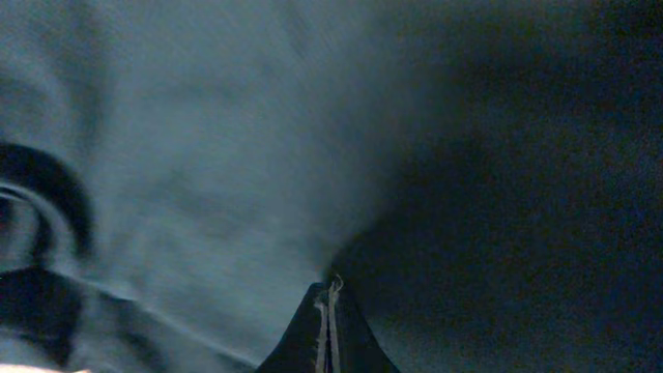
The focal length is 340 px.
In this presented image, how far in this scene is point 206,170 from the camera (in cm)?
12.5

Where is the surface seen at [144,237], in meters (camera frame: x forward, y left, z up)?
(0.138, 0.076, -0.022)

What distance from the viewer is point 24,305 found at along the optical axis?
14.8 cm

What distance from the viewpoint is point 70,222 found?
0.482 feet

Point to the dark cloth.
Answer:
(229, 135)

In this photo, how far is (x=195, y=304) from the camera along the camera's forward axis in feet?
0.44

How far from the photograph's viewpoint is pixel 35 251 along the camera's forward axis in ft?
0.49

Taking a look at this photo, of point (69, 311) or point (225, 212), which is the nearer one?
point (225, 212)

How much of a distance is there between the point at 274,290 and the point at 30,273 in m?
0.12

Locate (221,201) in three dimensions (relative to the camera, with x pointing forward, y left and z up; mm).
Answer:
(124, 40, -6)

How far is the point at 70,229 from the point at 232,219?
82 mm

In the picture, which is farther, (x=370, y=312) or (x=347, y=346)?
(x=370, y=312)

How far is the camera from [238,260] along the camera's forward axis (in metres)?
0.12

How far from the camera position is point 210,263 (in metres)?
0.13

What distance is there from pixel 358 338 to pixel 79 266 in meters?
0.15

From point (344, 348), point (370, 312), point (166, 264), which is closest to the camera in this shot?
point (344, 348)

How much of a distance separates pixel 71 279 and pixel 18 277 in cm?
2.3

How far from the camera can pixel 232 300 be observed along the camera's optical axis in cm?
12.8
